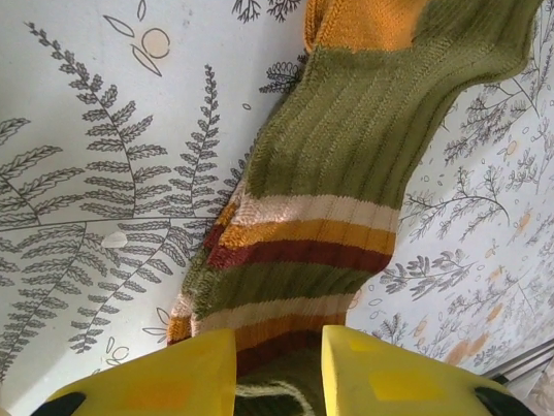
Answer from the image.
Which is the far one, the spot at column 452, row 263 or the olive green sock seen at column 353, row 148? Answer: spot at column 452, row 263
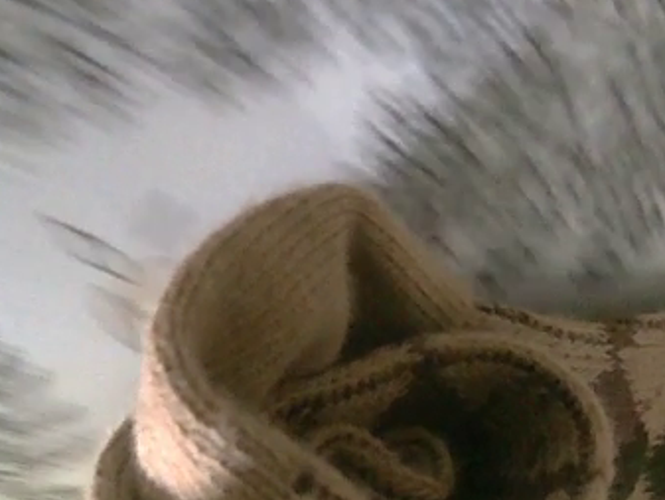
Which is the far one, the spot at column 277, row 457 or the spot at column 8, row 499? Answer: spot at column 8, row 499
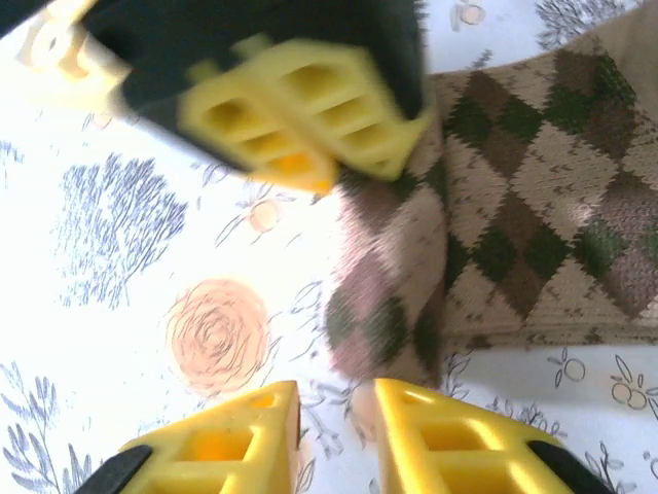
Which is the far one, the spot at column 102, row 406 or the argyle sock seen at column 535, row 206? Answer: spot at column 102, row 406
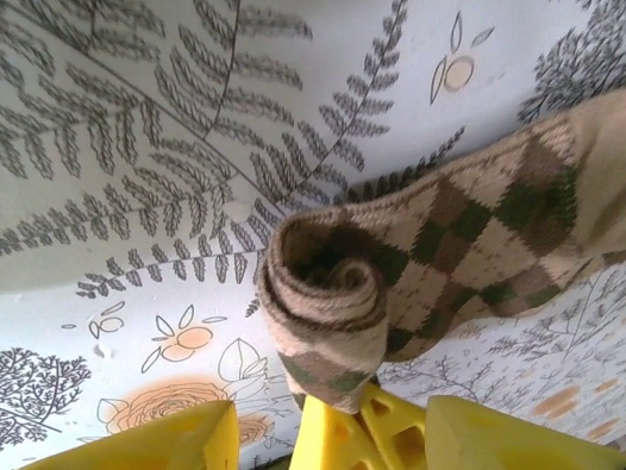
Which is the far one, the argyle sock seen at column 415, row 239 or the spot at column 110, row 167? Answer: argyle sock seen at column 415, row 239
